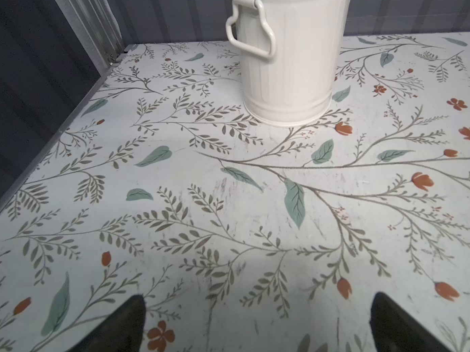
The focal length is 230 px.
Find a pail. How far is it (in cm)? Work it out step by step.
Position in the image: (286, 54)
Endpoints: (229, 42), (338, 52)
Apparent size = √((338 - 229)² + (52 - 42)²) = 109 px
Physical size ≈ 8.6 cm
Depth = focal length × physical size / apparent size = 230 × 8.6 / 109 = 18.1 cm
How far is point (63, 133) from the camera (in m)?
0.250
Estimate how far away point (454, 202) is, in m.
0.160
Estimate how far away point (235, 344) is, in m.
0.122
